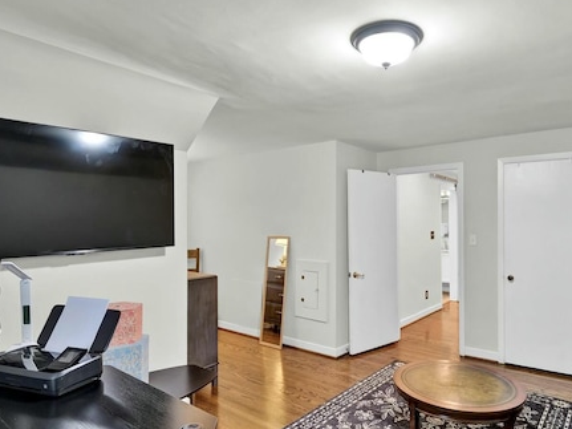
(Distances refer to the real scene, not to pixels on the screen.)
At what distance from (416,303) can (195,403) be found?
3.61m

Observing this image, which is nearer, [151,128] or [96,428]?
[96,428]

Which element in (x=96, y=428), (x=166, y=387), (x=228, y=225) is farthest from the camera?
(x=228, y=225)

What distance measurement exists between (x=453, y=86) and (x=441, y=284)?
4588mm

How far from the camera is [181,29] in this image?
1.94m

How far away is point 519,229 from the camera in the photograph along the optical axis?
3691 mm

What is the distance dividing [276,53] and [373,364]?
3.13 m

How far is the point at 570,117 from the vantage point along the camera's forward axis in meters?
3.14

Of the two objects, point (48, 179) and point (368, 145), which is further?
point (368, 145)

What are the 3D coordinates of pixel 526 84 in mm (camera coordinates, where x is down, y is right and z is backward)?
(-862, 1597, -2460)

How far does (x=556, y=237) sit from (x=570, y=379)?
52.0 inches

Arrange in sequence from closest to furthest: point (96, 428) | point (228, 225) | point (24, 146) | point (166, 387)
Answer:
point (96, 428) < point (24, 146) < point (166, 387) < point (228, 225)

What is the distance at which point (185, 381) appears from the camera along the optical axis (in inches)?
108

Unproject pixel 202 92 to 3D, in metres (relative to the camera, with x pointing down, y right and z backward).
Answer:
(-0.85, -0.57, -2.81)

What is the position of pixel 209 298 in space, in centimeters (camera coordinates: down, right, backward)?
(79, -71, -374)

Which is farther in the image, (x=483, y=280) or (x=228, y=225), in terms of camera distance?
(x=228, y=225)

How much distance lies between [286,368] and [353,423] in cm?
129

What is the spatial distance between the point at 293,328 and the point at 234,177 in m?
2.16

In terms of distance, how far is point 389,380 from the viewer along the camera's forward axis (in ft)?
11.3

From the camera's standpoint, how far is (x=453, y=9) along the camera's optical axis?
1659mm

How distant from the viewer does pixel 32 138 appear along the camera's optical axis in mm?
2275

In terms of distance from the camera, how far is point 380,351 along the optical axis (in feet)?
14.2

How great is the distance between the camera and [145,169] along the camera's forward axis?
2758 millimetres
